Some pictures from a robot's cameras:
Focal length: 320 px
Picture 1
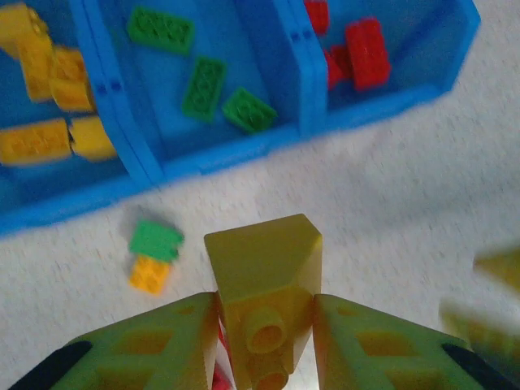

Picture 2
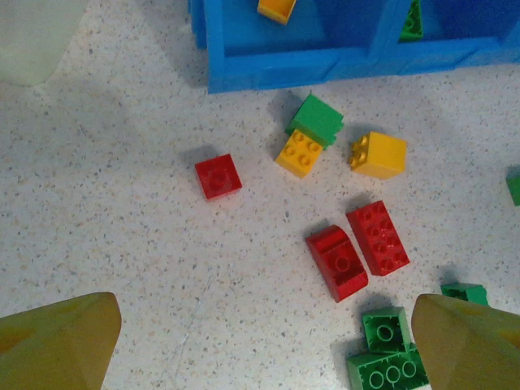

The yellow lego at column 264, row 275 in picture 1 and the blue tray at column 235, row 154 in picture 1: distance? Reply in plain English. Approximately 8.5 inches.
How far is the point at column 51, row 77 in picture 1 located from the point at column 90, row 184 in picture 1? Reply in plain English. Best guess: 4.4 inches.
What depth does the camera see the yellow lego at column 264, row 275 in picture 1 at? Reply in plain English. Maybe 3.2 inches.
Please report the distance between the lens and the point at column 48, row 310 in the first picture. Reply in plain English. I'd estimate 12.1 inches.
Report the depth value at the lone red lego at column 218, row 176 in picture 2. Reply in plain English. That's 10.4 inches.
